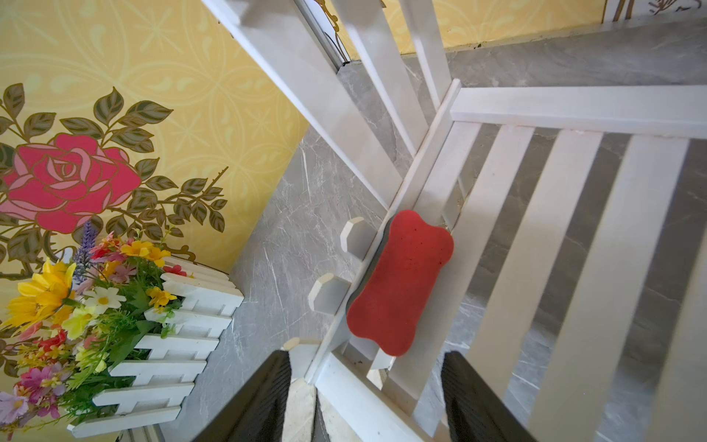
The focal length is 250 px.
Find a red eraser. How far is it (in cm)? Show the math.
Position in the image: (384, 314)
Edge pixels: (373, 340), (428, 225)
Apparent size = √((428 - 373)² + (340 - 225)²) = 127 px
Real size ≈ 6.7 cm
Distance = focal length × real size / apparent size = 250 × 6.7 / 127 = 13.2 cm
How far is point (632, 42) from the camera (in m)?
0.276
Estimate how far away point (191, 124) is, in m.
0.414
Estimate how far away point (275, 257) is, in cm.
42.3
